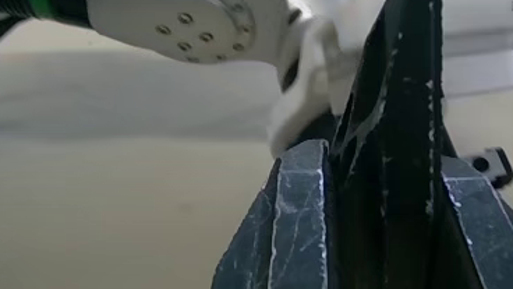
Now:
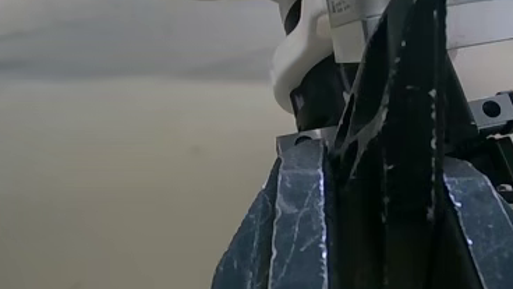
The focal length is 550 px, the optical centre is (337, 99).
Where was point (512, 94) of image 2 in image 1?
[500, 150]
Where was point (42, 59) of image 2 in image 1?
[37, 122]
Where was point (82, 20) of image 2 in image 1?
[78, 84]
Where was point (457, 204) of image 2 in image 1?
on the gripper
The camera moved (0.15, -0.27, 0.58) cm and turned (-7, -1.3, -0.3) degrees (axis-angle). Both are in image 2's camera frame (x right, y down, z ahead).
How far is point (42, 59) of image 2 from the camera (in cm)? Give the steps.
Match in image 1: (37, 122)
Lens distortion: small
Corrected for the turn = (37, 122) rotated by (7, 1.3, 0.3) degrees = (52, 53)
Disparity in x = 52 − 42 = 10 px
Pixels from centre = 52 − 337 = -285 px
Depth = (focal length × move right − pixels from centre × move ahead) ÷ disparity = (550 × 0.15 − (-285) × 0.58) ÷ 10 = (82.5 − (-165.3)) ÷ 10 = 247.8 ÷ 10 = 24.8 cm
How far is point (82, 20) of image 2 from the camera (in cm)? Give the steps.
Match in image 1: (78, 84)
Lens distortion: small
Corrected for the turn = (78, 84) rotated by (7, 1.3, 0.3) degrees = (91, 15)
Disparity in x = 91 − 82 = 9 px, too small to triangulate
Estimated depth ≈ 26.0 cm
